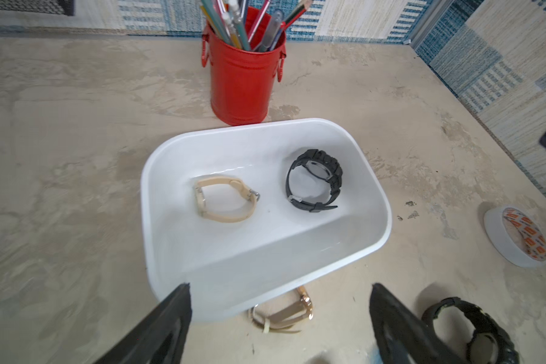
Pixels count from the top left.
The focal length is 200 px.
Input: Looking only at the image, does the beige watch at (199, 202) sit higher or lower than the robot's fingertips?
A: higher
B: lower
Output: A: higher
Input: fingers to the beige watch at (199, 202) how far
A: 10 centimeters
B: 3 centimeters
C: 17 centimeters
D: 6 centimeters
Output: C: 17 centimeters
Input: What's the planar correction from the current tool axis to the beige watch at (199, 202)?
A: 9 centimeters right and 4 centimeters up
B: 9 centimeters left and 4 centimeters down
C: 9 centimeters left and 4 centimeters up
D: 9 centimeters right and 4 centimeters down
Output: B: 9 centimeters left and 4 centimeters down
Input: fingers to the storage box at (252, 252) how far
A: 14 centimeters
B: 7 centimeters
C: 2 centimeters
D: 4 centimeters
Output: A: 14 centimeters
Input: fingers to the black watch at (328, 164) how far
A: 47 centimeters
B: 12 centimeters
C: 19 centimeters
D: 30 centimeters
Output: C: 19 centimeters
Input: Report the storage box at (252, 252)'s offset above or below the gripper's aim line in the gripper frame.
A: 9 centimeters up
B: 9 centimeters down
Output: B: 9 centimeters down
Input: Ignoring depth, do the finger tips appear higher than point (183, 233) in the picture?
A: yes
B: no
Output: B: no
